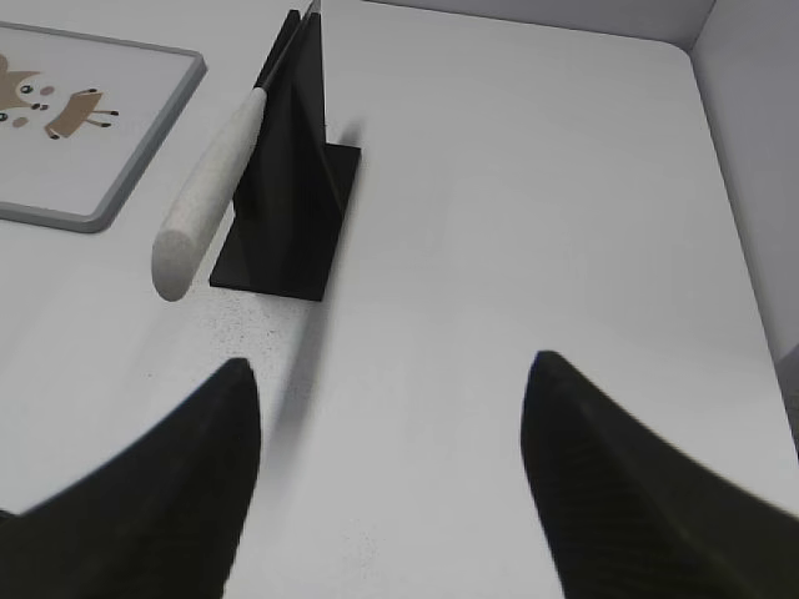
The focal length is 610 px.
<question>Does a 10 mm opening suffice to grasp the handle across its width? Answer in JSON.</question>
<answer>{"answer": false}</answer>
